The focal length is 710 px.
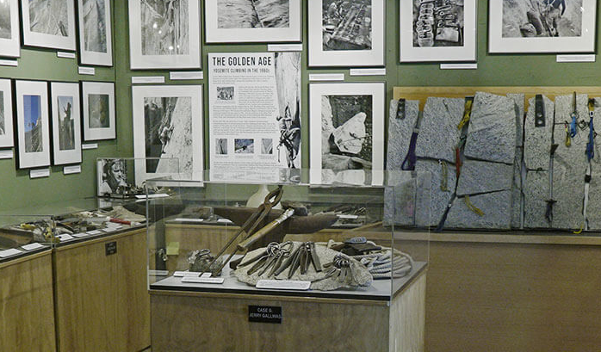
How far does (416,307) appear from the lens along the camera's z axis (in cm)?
352

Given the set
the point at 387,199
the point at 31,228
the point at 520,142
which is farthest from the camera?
the point at 520,142

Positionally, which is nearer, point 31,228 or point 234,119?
point 31,228

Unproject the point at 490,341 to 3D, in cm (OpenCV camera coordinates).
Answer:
(135, 118, 526)

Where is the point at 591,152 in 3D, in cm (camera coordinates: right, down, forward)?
(202, -17, 514)

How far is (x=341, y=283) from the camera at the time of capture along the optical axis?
122 inches

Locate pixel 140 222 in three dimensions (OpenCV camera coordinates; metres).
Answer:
(-1.17, 0.34, 5.15)

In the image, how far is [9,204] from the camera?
15.5ft

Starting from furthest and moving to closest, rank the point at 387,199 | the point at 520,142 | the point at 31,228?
1. the point at 520,142
2. the point at 31,228
3. the point at 387,199

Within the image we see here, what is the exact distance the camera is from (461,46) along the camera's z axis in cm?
558

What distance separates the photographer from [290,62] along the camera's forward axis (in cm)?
577

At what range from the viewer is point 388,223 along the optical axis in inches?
118

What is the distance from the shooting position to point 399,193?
3.19m

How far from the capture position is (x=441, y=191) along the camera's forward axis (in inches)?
206

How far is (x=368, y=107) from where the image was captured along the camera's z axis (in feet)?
18.8

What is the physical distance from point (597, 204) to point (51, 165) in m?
3.90

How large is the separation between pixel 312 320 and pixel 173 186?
864 mm

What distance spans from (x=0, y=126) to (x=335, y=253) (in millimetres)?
2604

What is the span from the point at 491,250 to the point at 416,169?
0.77 m

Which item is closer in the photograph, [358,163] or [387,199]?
[387,199]

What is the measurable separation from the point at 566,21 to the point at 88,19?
145 inches

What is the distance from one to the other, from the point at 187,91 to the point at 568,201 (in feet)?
9.95
